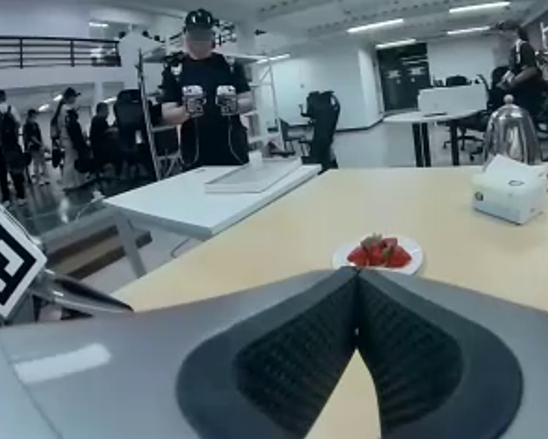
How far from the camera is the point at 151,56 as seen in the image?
2.97m

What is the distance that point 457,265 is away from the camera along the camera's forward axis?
38.8cm

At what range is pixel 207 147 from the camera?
1577 mm

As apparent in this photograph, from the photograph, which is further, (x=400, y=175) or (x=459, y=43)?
(x=459, y=43)

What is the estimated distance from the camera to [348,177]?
949mm

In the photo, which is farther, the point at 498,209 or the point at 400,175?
the point at 400,175

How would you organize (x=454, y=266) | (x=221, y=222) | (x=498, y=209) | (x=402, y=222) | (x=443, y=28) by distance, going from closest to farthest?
(x=454, y=266) → (x=498, y=209) → (x=402, y=222) → (x=221, y=222) → (x=443, y=28)

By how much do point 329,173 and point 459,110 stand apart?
6.224ft

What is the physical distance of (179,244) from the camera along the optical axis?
2.70m

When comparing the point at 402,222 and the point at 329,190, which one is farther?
the point at 329,190

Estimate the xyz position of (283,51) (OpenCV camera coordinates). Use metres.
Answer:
(0.032, -3.165, 4.811)

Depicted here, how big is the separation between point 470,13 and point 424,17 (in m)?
0.85

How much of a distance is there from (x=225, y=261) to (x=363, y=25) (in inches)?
190.26

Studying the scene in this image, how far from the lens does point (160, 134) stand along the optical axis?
344.5 centimetres

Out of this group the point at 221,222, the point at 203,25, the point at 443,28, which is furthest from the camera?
the point at 443,28

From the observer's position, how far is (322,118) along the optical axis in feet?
7.45

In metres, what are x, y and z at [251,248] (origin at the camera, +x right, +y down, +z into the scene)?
(-0.048, 0.062, 0.638)

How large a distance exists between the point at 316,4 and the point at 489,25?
10.100 ft

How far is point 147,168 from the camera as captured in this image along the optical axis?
149.65 inches

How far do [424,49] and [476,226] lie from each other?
4938mm

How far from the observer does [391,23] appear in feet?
11.91

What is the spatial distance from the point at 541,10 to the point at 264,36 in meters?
5.22

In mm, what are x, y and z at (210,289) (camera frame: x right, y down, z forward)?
(-112, 123, 529)
